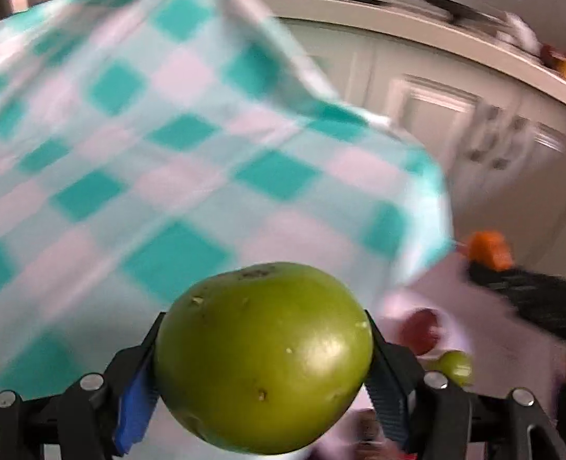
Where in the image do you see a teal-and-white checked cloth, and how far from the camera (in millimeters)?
[83, 153], 267 millimeters

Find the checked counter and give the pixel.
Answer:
[56,165]

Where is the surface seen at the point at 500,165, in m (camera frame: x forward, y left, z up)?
(0.546, -0.449, 0.133)

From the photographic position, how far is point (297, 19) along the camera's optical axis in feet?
1.460

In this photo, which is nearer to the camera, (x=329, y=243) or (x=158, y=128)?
(x=329, y=243)

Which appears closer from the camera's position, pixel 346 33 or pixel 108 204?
pixel 108 204

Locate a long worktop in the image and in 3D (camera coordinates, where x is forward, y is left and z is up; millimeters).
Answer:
[501,48], at (383, -370, 302)

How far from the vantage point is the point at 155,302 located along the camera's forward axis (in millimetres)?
168

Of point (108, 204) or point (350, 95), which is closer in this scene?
point (108, 204)

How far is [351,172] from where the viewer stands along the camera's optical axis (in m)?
0.268

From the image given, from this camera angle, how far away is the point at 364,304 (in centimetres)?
18.5

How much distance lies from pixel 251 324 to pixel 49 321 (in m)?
0.152

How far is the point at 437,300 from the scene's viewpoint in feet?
1.466

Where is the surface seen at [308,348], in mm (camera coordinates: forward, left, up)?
(74, -6, -28)

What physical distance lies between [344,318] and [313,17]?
0.499 meters

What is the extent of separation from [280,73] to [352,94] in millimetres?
249

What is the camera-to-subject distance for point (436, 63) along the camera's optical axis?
1.474ft

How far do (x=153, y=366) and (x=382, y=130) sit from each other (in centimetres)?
32.1

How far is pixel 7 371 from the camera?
0.391 ft

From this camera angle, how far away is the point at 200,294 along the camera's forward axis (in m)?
0.085
